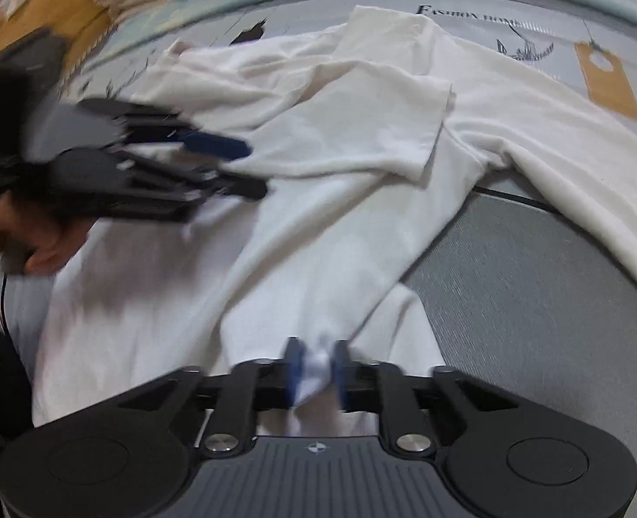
**Question:** Is the distance from the camera to the surface at (86, 96) smaller than the distance from the camera to the surface at (406, 196)?
**Answer:** no

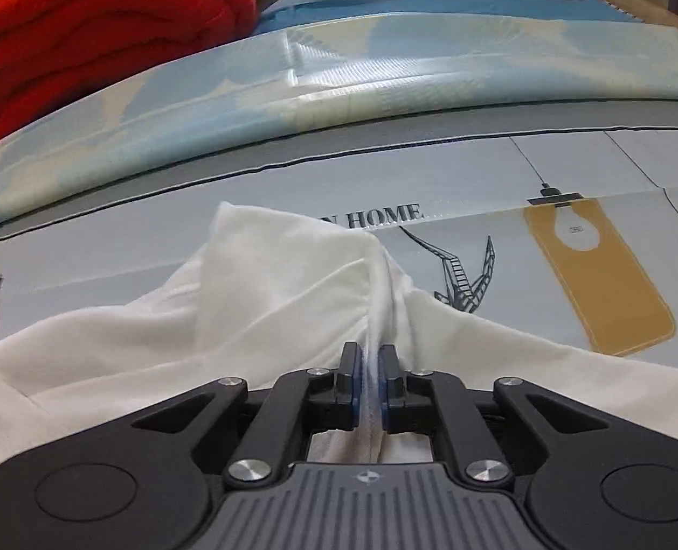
**Question:** Is the distance from the camera to the surface at (286, 162) smaller than the distance from the camera to the surface at (284, 462)?
**Answer:** no

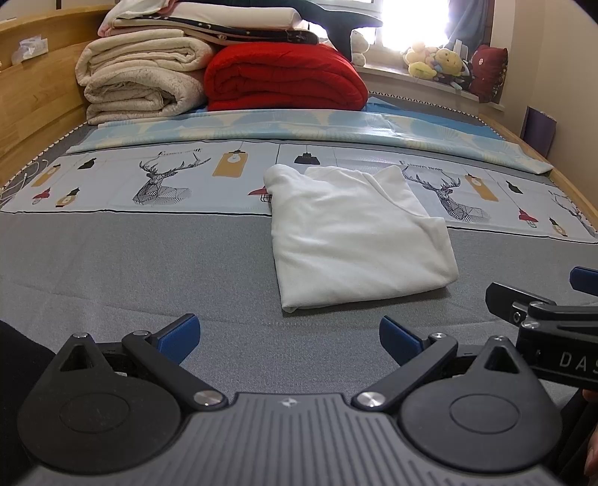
**Question:** Is the distance from the camera to the surface at (61, 343) smaller than the distance from the camera to the surface at (307, 21)?
**Answer:** yes

